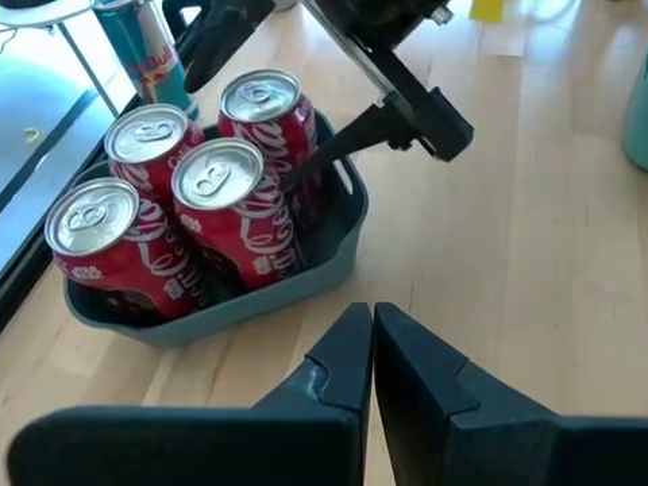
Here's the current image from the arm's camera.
(1) Has the spot at pixel [373, 57] got more than 160 mm of space between it and the camera? Format: JSON
Solution: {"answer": true}
(2) Find the distance between the spot at pixel [609, 155] and the camera. Use mm. A rough figure will do. Format: JSON
Solution: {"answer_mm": 387}
(3) How far is the spot at pixel [135, 393] from where the picture was taken (mm)? A rough figure will do. Format: JSON
Solution: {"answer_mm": 311}
(4) The spot at pixel [147, 49] vs the spot at pixel [222, 353]: is the first one farther from the camera? Format: JSON
Solution: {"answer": true}
(5) Work out how far the spot at pixel [123, 327] is from the camera's viewpoint. Use mm. A rough figure will do. Format: JSON
Solution: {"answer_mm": 265}
(6) Depth to the spot at pixel [643, 400], please. Use mm. A rough figure will do. Format: JSON
Solution: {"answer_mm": 276}
(7) For the log: distance between the spot at pixel [373, 57] and the spot at pixel [643, 400] (mm)? A rough figure will do. Format: JSON
Solution: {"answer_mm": 268}
